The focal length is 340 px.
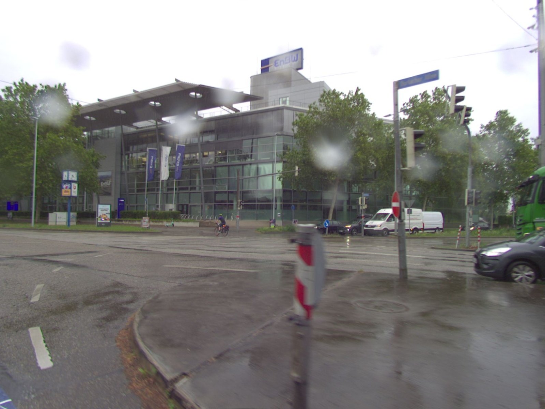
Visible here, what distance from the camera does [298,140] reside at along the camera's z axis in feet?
143

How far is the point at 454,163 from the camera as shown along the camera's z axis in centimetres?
4215

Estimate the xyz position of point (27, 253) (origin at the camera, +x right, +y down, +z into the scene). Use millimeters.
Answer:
(-8172, 1571, 10731)

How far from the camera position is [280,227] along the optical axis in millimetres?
39941

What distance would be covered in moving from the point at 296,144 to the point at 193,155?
25.5 metres

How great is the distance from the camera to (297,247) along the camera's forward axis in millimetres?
16669

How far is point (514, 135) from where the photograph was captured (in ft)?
167

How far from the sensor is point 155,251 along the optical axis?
42.8 ft

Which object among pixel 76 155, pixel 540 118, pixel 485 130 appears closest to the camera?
pixel 540 118

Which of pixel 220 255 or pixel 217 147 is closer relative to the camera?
pixel 220 255

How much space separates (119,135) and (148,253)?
195 ft

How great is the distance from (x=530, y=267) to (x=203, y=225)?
38107 millimetres

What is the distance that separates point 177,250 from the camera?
13336mm

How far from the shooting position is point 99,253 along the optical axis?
11452 mm

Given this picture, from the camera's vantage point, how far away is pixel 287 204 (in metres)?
48.8

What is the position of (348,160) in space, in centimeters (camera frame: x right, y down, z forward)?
(760, -429, 3496)

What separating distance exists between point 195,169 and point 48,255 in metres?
47.4

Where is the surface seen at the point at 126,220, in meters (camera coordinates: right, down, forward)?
(-19.36, 2.00, 43.74)

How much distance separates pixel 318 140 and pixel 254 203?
16.5 m

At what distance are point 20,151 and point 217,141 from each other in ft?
87.1

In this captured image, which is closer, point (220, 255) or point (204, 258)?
point (204, 258)

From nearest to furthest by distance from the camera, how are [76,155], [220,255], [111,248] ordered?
[220,255] < [111,248] < [76,155]

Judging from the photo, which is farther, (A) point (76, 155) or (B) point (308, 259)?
(A) point (76, 155)
